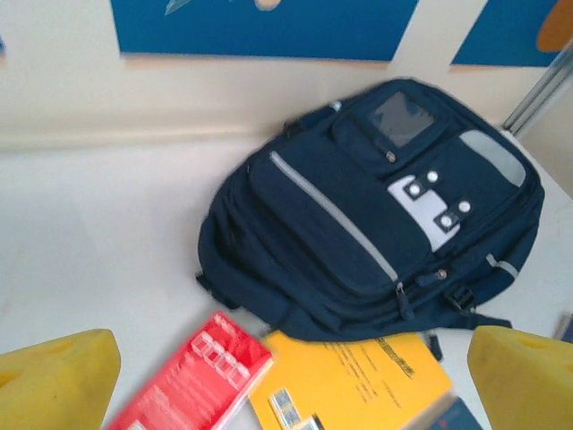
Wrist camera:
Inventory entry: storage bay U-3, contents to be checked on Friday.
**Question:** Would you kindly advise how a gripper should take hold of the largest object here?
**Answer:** Pinch a strap or fabric fold firmly.

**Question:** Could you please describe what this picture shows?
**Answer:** A navy backpack lies on a white surface beside red and yellow boxes or books, with yellow gripper fingertips at the lower corners.

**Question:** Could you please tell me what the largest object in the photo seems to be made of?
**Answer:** It seems to be made of woven fabric.

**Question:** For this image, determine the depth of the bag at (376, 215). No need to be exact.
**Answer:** 45 centimetres

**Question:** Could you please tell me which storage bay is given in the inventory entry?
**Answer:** Bay U-3

